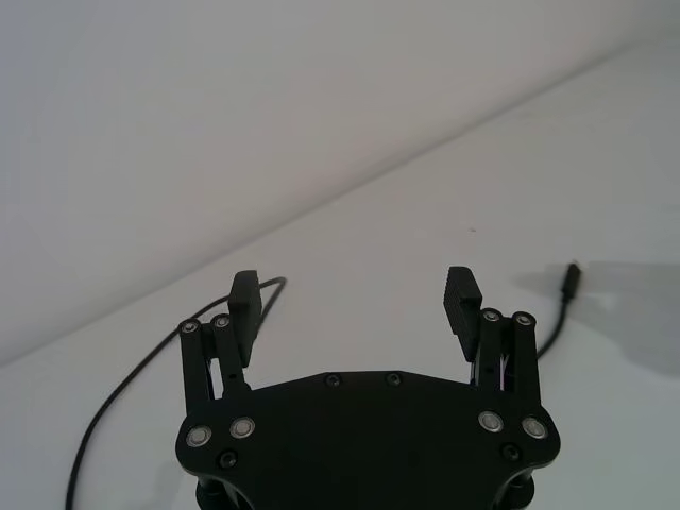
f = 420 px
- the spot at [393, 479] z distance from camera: 9.4 cm.
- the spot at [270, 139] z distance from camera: 51.1 cm.
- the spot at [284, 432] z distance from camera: 10.3 cm.
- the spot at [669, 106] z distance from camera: 53.9 cm.
